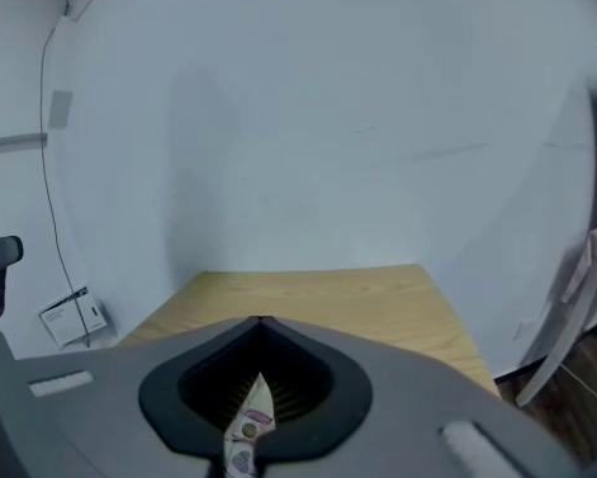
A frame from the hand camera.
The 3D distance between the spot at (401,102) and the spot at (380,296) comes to 37.2 cm.
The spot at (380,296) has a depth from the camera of 35.9 cm.
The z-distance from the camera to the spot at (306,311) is 35.2 cm.
